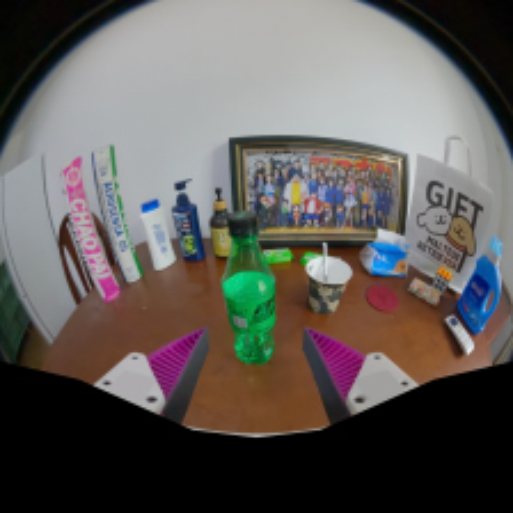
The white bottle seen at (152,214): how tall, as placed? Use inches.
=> It stands 8 in high.
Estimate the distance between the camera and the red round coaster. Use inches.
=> About 16 in from the camera.
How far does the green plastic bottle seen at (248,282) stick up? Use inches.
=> It's 10 in tall.
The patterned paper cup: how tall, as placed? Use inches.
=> It's 4 in tall.
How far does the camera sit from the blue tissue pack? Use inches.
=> 18 in from the camera.
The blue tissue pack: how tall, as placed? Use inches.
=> It's 3 in tall.
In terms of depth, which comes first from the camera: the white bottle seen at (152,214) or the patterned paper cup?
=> That's the patterned paper cup.
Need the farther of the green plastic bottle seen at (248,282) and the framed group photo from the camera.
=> It would be the framed group photo.
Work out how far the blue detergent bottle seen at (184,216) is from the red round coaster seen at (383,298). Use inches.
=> It comes to 22 in.
